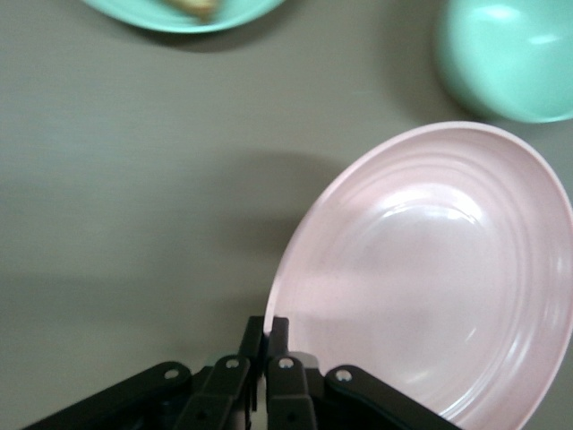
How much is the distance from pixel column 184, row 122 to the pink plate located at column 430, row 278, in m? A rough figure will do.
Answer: 0.20 metres
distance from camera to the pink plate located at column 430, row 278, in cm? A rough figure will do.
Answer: 19 centimetres
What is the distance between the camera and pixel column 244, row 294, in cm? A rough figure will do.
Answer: 27 centimetres
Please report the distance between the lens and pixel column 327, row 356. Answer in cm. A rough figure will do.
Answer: 18 centimetres
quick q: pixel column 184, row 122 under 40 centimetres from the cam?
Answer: yes
